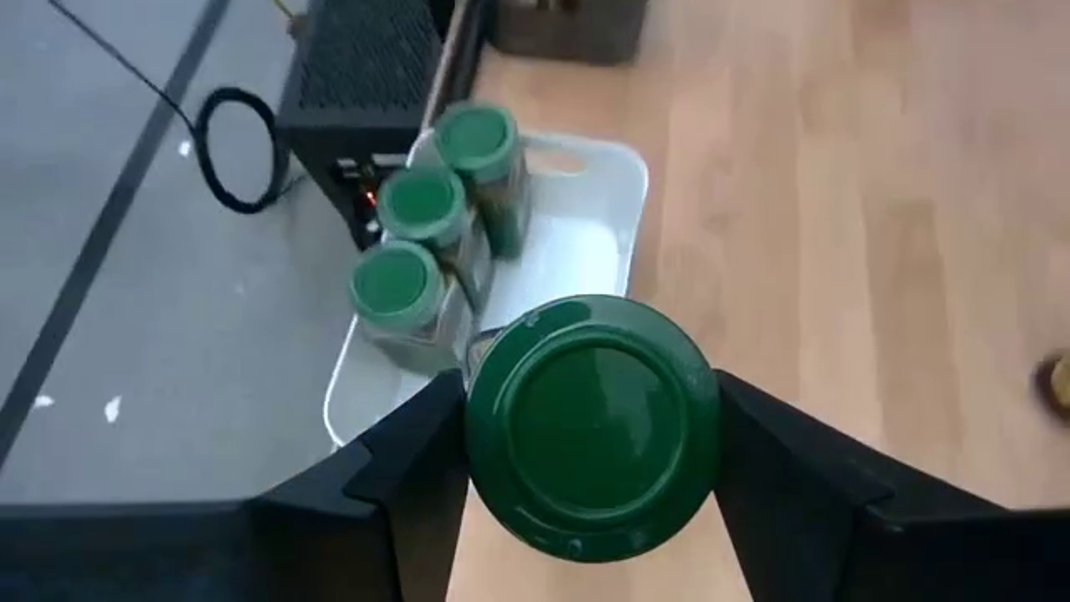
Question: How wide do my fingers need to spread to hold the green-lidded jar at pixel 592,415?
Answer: 4.1 cm

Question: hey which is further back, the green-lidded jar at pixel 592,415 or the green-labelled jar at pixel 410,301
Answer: the green-labelled jar

